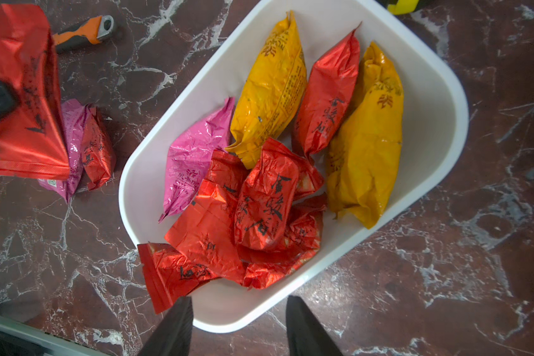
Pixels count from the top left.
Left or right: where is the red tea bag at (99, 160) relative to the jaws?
left
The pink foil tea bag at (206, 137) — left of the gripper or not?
yes
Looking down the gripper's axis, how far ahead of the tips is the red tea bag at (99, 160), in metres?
~0.179 metres
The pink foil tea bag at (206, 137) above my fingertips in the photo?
yes
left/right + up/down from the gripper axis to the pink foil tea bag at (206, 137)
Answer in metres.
0.028 metres left, 0.042 metres up
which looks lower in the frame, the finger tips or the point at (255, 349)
the point at (255, 349)
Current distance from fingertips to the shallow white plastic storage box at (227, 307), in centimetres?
~9.6 centimetres
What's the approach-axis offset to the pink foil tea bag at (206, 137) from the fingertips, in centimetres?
~11.6 centimetres
